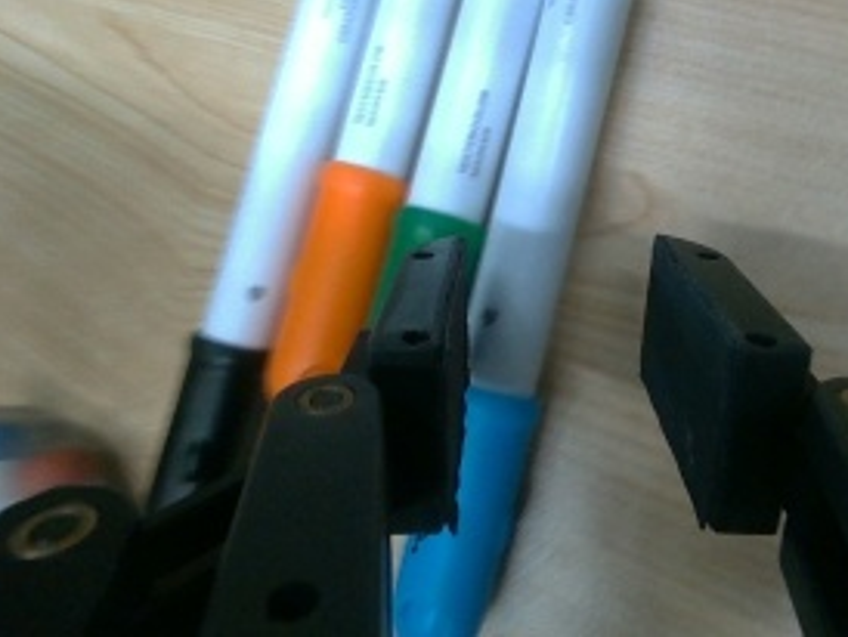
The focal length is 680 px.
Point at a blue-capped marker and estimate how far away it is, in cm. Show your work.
Location: (540, 205)
Opposite edges: (481, 257), (565, 278)
Size in the image = sqrt((565 - 481)^2 + (278 - 257)^2) = 87 px
Real size ≈ 1.5 cm
Distance from the camera = focal length * real size / size in the image = 680 * 1.5 / 87 = 11.7 cm
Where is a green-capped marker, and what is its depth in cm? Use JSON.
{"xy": [456, 97], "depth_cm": 11.8}
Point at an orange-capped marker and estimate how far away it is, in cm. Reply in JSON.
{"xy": [348, 221], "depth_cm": 12.1}
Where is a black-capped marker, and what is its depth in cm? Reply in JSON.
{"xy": [261, 205], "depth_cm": 12.8}
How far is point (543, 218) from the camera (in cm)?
11.2
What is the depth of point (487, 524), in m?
0.109
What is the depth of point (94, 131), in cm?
16.1
